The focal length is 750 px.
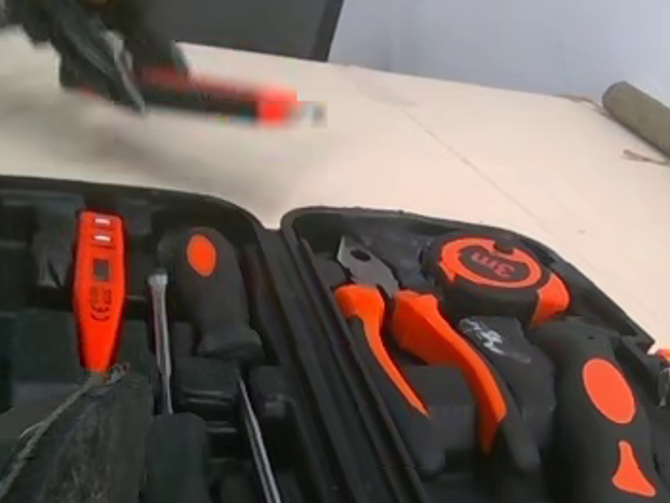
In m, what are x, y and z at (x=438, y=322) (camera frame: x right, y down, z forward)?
(0.040, 0.028, 0.291)

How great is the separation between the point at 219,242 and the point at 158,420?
11.6 cm

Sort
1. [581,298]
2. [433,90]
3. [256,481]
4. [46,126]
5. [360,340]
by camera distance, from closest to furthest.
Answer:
[256,481] < [360,340] < [581,298] < [46,126] < [433,90]

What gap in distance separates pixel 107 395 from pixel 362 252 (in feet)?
0.88

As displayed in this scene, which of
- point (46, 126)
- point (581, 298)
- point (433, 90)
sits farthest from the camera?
point (433, 90)

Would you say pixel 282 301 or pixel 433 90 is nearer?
pixel 282 301

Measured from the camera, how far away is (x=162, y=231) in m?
0.33

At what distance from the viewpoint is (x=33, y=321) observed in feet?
0.79

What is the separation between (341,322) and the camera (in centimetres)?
26.3

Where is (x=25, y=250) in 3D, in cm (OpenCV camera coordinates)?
(-12.6, 0.0, 30.7)

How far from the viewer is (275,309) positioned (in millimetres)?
276

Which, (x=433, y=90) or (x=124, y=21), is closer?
(x=124, y=21)

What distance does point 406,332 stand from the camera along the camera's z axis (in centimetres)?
29.7

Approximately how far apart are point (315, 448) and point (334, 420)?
1.1cm

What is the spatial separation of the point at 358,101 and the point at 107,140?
0.28m

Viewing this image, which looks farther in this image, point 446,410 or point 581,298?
point 581,298

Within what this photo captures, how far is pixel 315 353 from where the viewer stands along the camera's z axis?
253 millimetres

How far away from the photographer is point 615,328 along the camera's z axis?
1.059 ft

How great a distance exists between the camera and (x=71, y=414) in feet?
0.24

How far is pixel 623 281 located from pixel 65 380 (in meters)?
0.35

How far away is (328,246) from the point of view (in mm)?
358

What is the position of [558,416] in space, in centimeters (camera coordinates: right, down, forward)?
(7.8, 5.7, 25.4)

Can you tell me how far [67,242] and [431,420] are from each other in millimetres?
158
